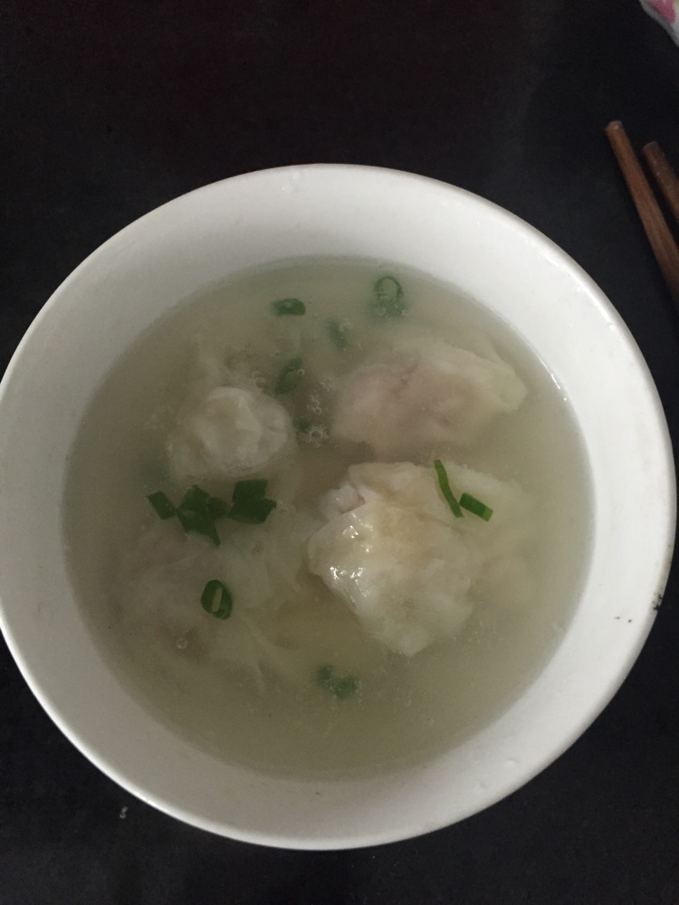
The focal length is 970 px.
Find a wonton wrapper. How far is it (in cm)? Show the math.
Location: (416, 551)
Edges: (310, 557), (521, 544)
Span in pixels = sqrt((521 - 310)^2 + (557 - 544)^2) = 211 px
Physical span ≈ 5.2 cm
Depth = focal length * physical span / span in pixels = 970 * 5.2 / 211 = 23.9 cm
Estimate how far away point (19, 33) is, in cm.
28.3
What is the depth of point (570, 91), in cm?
27.5
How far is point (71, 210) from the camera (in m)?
0.27
